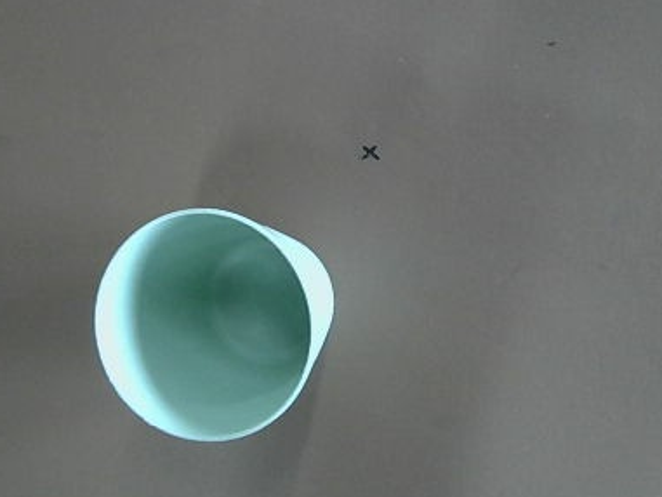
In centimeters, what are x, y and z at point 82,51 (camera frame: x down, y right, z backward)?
(-8.8, -11.1, -35.8)

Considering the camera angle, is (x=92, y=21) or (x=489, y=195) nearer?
(x=489, y=195)

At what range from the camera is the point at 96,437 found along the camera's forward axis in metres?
0.363

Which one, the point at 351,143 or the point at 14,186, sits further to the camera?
the point at 14,186

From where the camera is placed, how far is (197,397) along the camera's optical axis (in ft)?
0.963

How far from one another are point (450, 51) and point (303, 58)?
62 millimetres

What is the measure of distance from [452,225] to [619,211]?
65mm

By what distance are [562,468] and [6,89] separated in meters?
0.292

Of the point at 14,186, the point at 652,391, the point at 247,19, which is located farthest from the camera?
the point at 14,186

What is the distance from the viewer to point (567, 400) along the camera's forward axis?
32.1cm

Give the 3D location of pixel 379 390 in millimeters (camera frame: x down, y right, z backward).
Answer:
(59, 20, -336)

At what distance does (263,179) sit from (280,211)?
0.015 metres

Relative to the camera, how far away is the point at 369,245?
1.100 feet

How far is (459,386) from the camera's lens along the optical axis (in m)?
0.330

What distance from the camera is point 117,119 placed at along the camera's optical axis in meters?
0.355

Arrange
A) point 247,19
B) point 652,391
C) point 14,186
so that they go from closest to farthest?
point 652,391 → point 247,19 → point 14,186

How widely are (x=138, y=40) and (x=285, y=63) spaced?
0.223 feet

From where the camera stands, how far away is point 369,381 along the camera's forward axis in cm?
33.7

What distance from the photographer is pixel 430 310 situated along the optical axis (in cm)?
33.1

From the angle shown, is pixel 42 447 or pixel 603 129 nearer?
pixel 603 129

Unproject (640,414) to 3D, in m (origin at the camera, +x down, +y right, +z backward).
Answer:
(0.065, 0.122, -0.316)

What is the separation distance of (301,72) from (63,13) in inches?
4.46

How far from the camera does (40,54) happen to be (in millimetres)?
362
